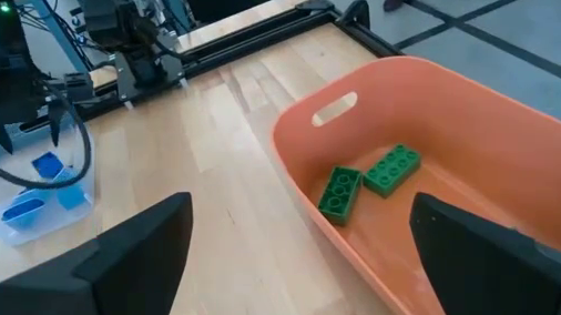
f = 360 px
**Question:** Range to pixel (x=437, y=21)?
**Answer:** Approximately 2160 mm.

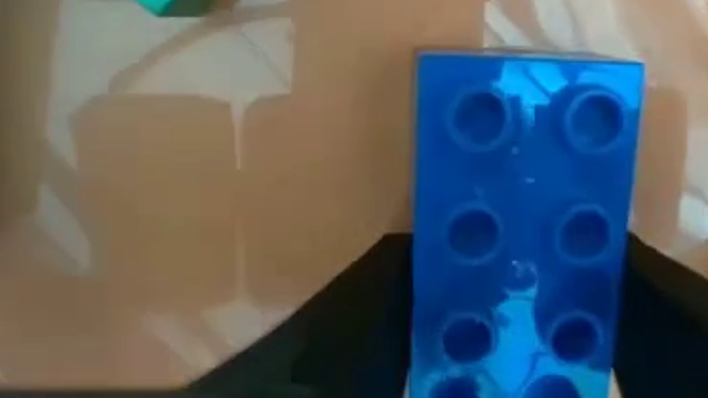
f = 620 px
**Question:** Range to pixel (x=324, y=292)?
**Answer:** Approximately 83 mm.

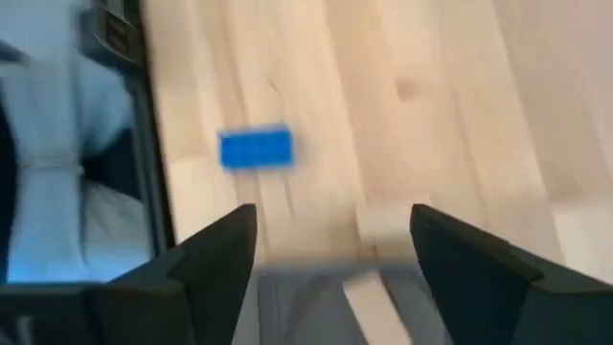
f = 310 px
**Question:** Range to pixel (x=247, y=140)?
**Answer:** Approximately 279 mm.

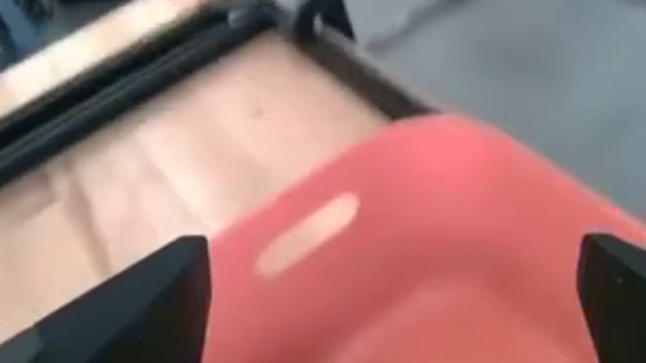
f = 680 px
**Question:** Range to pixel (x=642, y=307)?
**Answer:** Approximately 87 mm.

